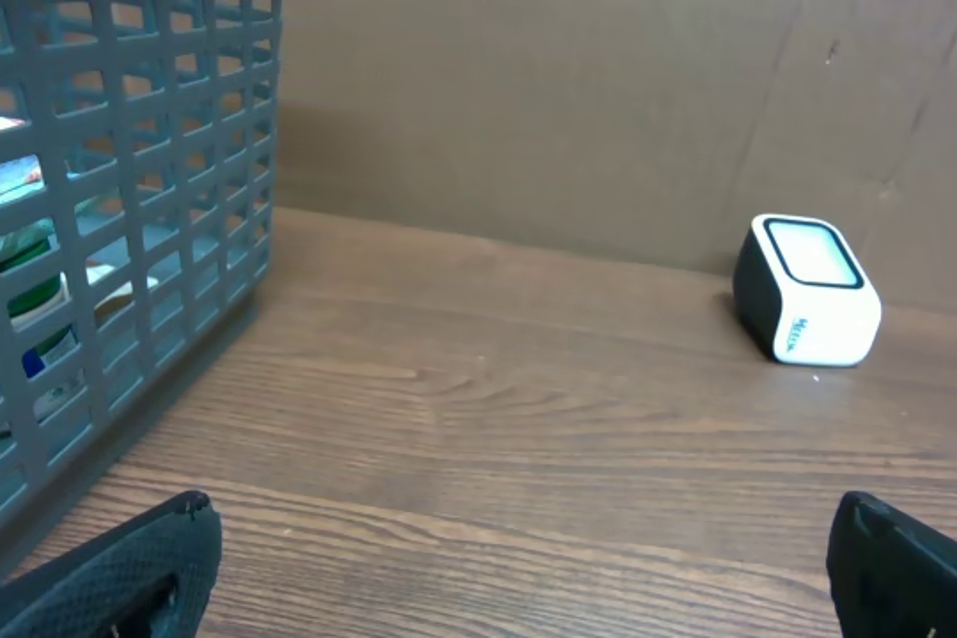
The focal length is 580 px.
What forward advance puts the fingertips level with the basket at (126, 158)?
17.2 centimetres ahead.
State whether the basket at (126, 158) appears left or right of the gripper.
Looks like left.
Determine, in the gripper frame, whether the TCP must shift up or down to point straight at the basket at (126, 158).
Move up.
